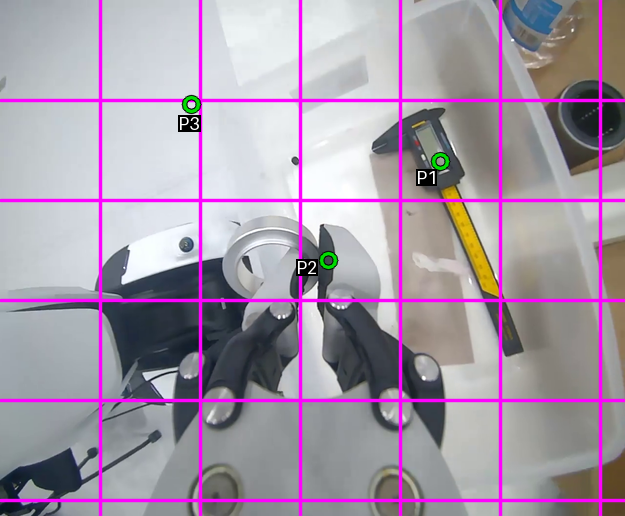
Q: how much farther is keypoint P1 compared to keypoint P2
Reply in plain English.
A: 9.8 cm more distance.
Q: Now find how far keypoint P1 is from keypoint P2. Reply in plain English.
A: Estimated: 16.7 cm.
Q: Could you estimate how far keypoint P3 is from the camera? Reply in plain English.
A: I'd estimate 109.7 cm.
